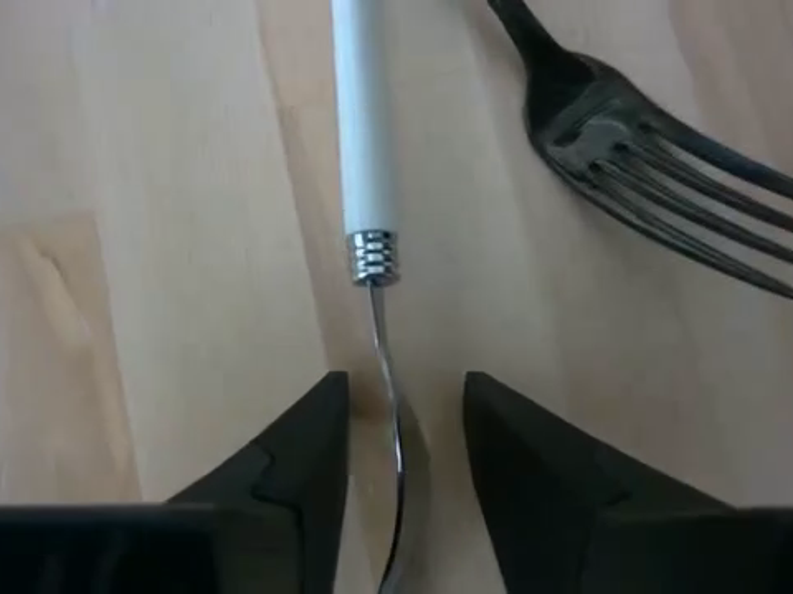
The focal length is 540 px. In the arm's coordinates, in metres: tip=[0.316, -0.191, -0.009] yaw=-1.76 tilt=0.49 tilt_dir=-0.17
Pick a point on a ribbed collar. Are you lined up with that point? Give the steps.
Ribbed collar: pixel (374, 258)
Where the gripper would land: (409, 394)
Offset right in the picture ~ -0.007 m
Offset up in the picture ~ 0.027 m
Picture right, in the arm's axes = (cos(yaw), sin(yaw)) = (cos(-1.76), sin(-1.76)) = (-0.188, -0.982)
Picture up, in the arm's axes = (-sin(yaw), cos(yaw)) = (0.982, -0.188)
Move = offset right * picture right + offset up * picture up = -0.007 * (-0.188, -0.982) + 0.027 * (0.982, -0.188) = (0.028, 0.002) m
Target = tip + move = (0.316, -0.191) + (0.028, 0.002) = (0.344, -0.189) m
Distance to move = sqrt(0.028**2 + 0.002**2) = 0.028 m
Lined up (within 0.02 m)? 0.028 >= 0.02, so no
